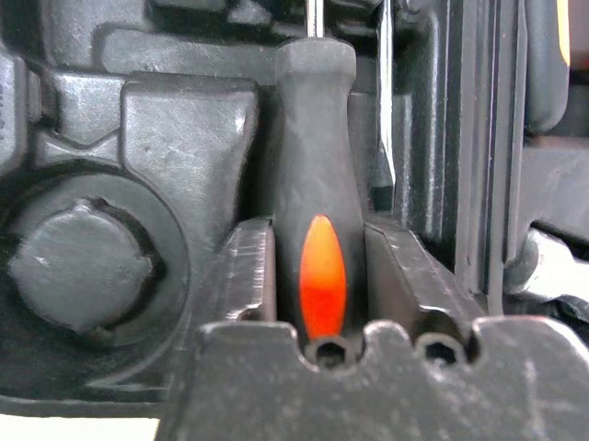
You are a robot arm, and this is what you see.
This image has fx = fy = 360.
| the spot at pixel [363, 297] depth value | 8.2 cm |
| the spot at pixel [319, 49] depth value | 8.1 cm |
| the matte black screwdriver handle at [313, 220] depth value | 7.8 cm |
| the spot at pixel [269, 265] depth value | 6.9 cm |
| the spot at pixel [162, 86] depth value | 8.8 cm |
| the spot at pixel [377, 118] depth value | 10.4 cm |
